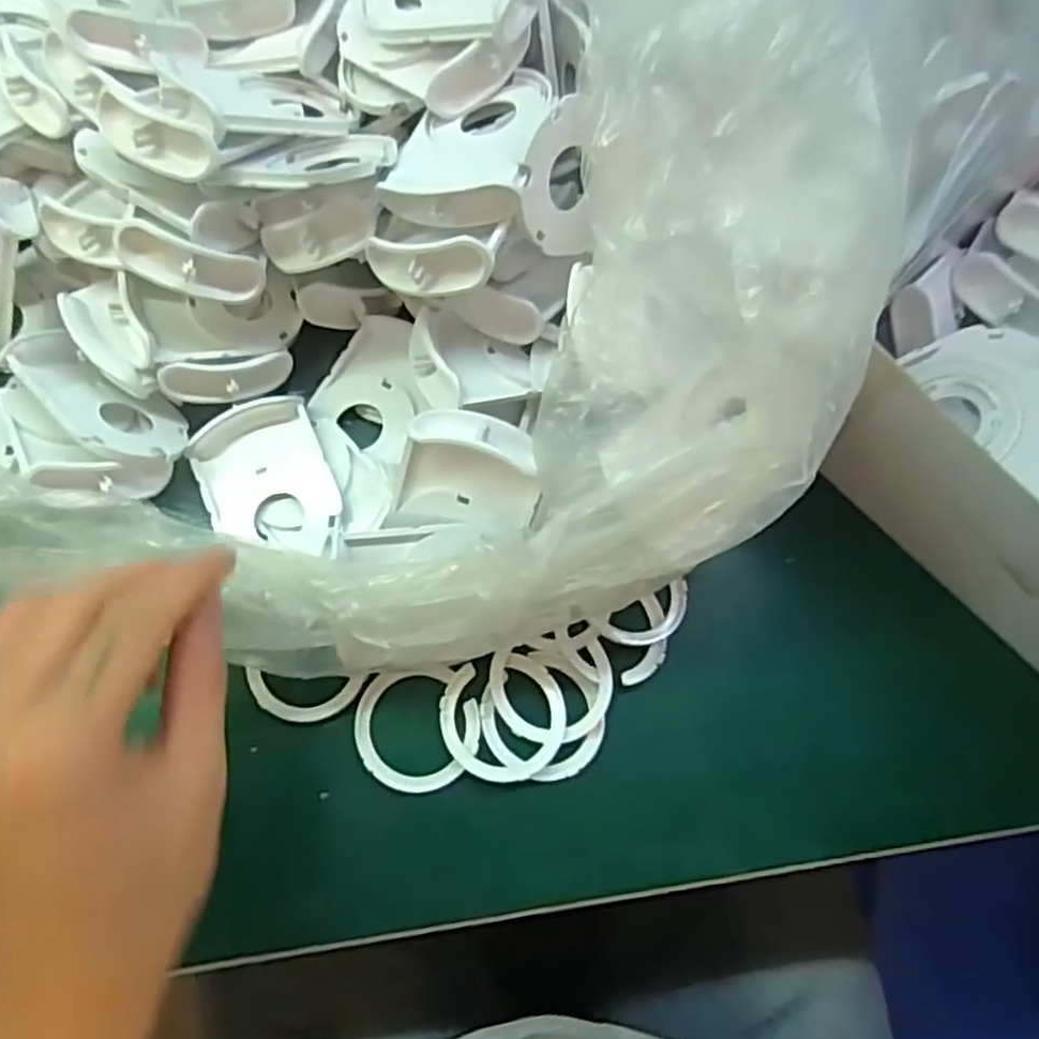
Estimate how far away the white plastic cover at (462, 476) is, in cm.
31.5
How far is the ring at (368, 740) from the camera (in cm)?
31.3
